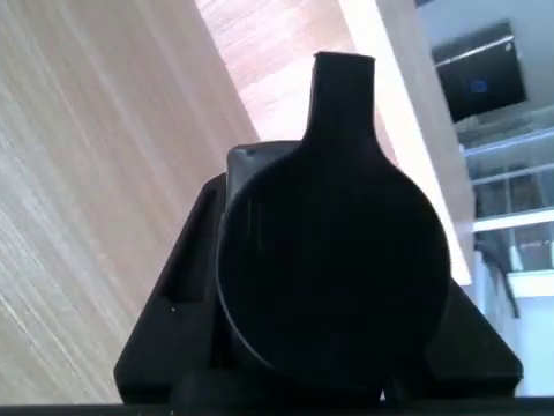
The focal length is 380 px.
I want to know how far pixel (59, 275) is from the camera. (Unit: m) 0.302 metres from the camera.
I want to know how far pixel (289, 134) is from the camera. (Unit: m) 0.488 metres from the camera.
I want to know how far pixel (121, 332) is from the camera. (Unit: m) 0.343 metres from the camera.
I want to know how far pixel (105, 380) is from the camera. (Unit: m) 0.325 metres from the camera.
I want to know how far pixel (299, 78) is from the camera. (Unit: m) 0.442 metres from the camera.
how far between pixel (289, 134) and pixel (59, 275)
(Unit: m) 0.310 metres or so.
